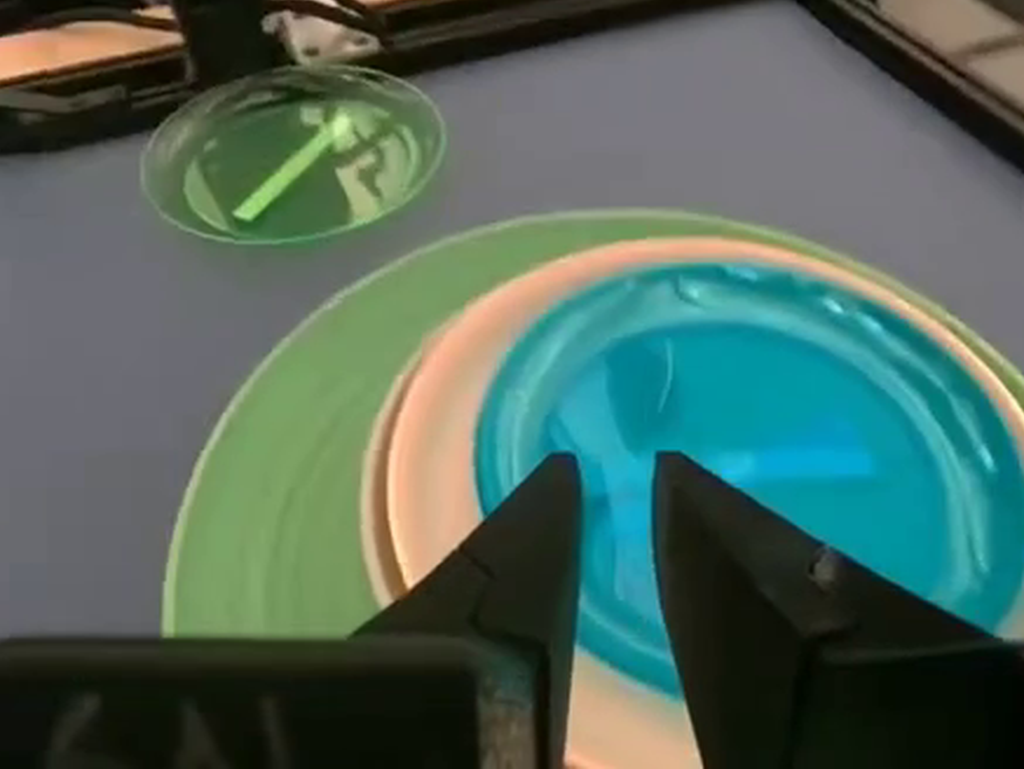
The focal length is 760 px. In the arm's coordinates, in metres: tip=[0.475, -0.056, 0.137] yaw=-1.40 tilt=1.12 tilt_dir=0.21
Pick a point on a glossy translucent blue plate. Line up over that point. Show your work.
Glossy translucent blue plate: pixel (781, 453)
Spot straight below the gripper: (612, 699)
Offset right in the picture ≈ 0.056 m
Offset up in the picture ≈ 0.074 m
Picture right, in the arm's axes = (cos(yaw), sin(yaw)) = (cos(-1.40), sin(-1.40)) = (0.170, -0.985)
Picture up, in the arm's axes = (-sin(yaw), cos(yaw)) = (0.985, 0.170)
Move = offset right * picture right + offset up * picture up = 0.056 * (0.170, -0.985) + 0.074 * (0.985, 0.170) = (0.082, -0.043) m
Target = tip + move = (0.475, -0.056) + (0.082, -0.043) = (0.557, -0.099) m
Length of the move = sqrt(0.082^2 + (-0.043)^2) = 0.093 m
Already lined up (within 0.02 m)? 0.093 >= 0.02, so no
